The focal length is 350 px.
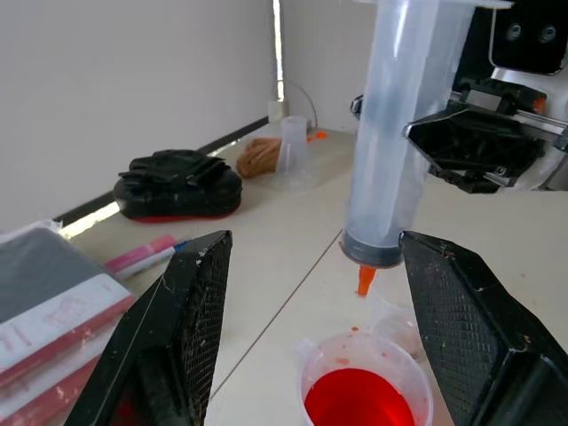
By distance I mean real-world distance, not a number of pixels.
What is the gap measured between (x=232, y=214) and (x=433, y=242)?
0.543m

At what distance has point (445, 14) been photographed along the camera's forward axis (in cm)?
13.9

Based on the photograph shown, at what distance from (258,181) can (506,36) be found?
55.6 cm

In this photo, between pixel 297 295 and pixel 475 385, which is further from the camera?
pixel 297 295

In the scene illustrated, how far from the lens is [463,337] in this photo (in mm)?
69

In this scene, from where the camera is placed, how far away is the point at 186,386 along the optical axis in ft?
0.213

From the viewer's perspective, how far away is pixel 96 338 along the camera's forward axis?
1.171 ft

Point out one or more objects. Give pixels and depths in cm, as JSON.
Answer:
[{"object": "red liquid", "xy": [359, 412], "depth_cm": 29.8}]

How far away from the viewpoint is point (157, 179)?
58.1 centimetres

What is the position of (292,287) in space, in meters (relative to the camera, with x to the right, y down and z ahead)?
(0.013, 0.095, 0.467)

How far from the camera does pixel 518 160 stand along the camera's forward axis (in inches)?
6.75

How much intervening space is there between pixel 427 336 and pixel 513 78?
0.177 metres

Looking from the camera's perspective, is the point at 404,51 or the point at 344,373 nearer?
the point at 404,51

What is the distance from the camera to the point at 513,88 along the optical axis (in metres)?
0.176

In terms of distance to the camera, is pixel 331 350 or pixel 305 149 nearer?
pixel 331 350

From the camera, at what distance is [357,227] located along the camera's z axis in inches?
7.58

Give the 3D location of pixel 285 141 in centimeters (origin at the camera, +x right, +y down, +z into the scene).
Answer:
(0.5, -13.9, 65.5)
